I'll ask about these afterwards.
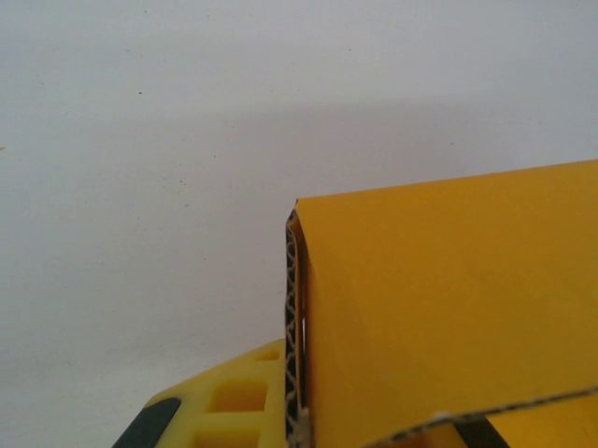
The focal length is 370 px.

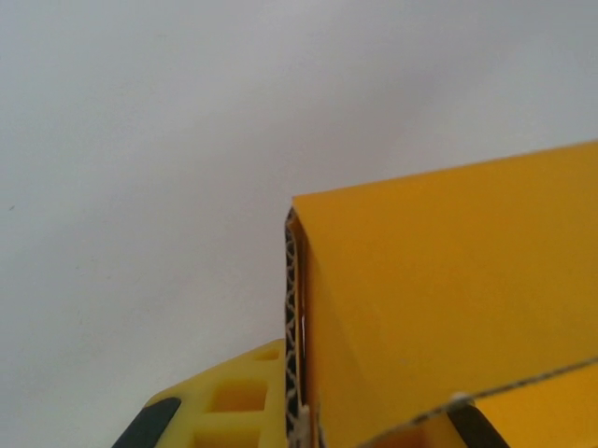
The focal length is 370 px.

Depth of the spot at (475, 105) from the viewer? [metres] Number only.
0.264
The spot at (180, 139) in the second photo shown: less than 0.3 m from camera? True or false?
true
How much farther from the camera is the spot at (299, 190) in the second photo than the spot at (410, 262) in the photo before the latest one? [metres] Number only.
0.182
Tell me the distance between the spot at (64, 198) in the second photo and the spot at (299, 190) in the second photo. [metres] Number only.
0.160
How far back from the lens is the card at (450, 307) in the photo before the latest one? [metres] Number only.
0.061
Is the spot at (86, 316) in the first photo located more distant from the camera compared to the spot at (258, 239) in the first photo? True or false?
false
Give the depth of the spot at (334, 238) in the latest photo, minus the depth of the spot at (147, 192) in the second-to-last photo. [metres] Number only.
-0.140
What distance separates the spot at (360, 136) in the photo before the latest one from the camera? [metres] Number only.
0.265
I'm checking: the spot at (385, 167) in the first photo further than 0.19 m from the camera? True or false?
true
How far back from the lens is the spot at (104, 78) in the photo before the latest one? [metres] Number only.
0.234
